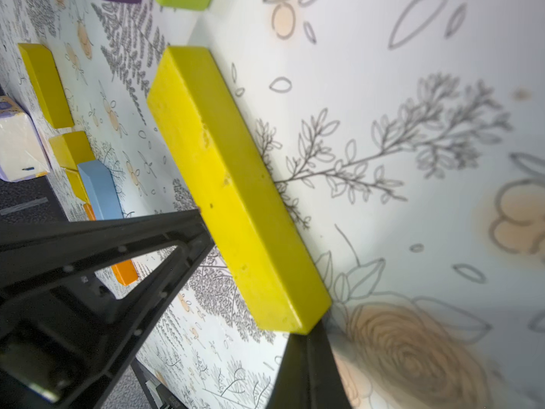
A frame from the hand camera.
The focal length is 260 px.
### How far from the yellow block at (191, 105) is the light blue block at (97, 180), in meters? Use a full sentence.
From the light blue block at (97, 180) to the yellow block at (191, 105) it is 0.190 metres.

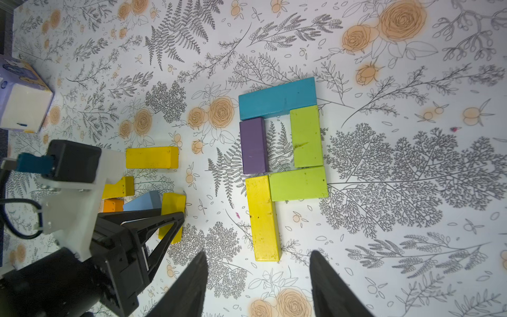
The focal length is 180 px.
### How far from the long yellow block at (263, 221) is the short yellow block at (120, 189), in meters? Use a full sentence.
From the short yellow block at (120, 189) to the long yellow block at (263, 221) it is 0.237 metres.

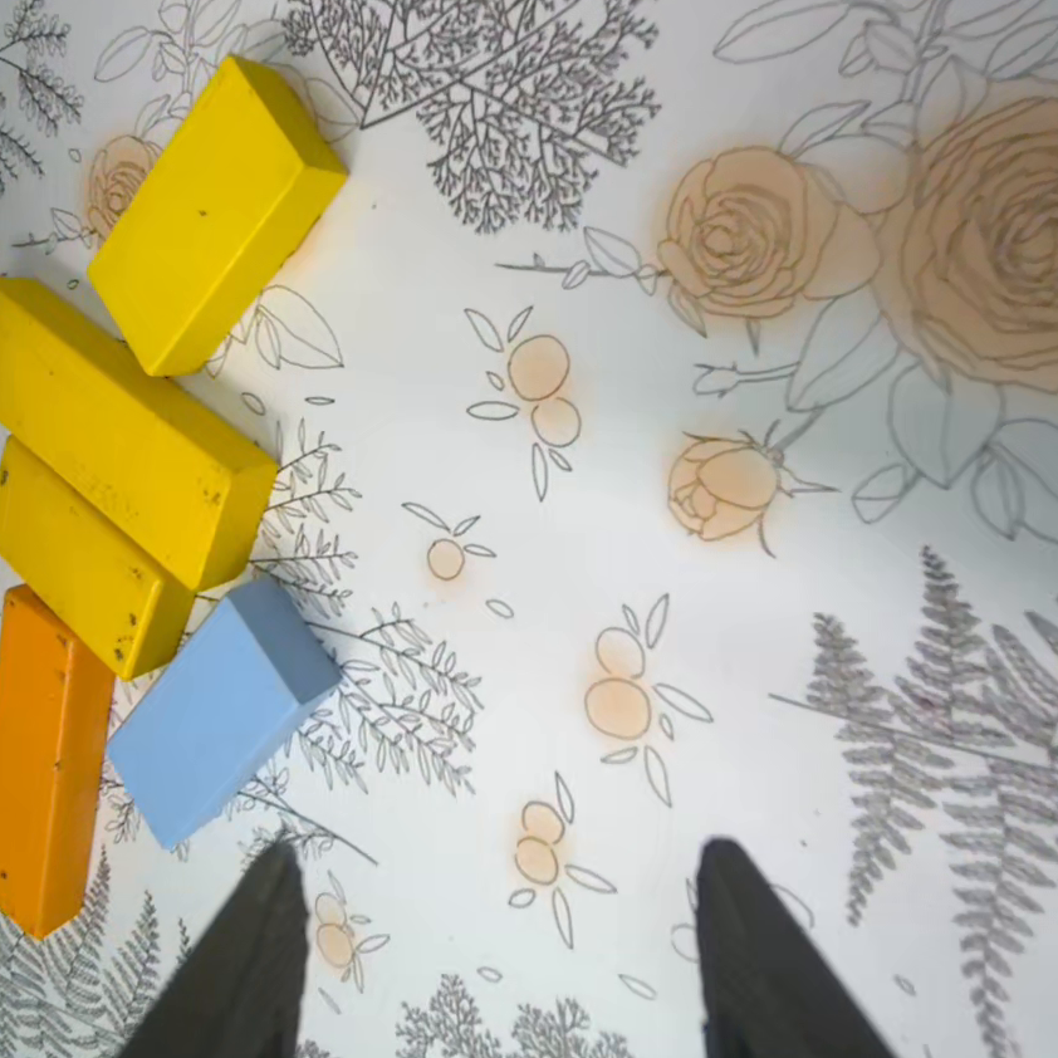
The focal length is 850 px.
### How far from the light blue block at (245, 680) is the short yellow block at (245, 177), in meters? Use a full sentence.
From the short yellow block at (245, 177) to the light blue block at (245, 680) it is 0.098 metres.

